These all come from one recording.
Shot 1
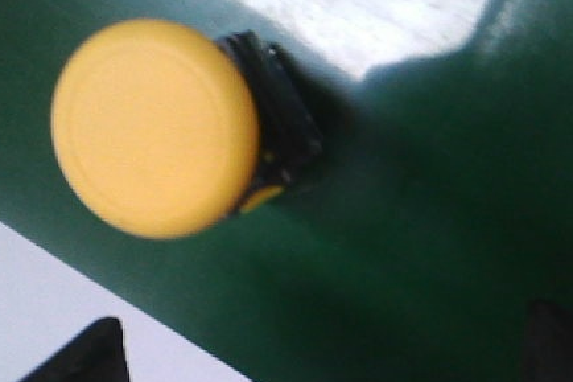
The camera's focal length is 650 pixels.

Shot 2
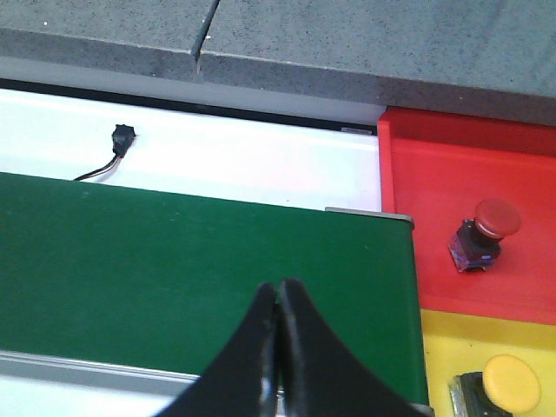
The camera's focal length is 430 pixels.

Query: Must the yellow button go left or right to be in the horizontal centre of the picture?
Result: Left
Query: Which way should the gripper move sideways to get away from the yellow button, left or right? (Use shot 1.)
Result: Right
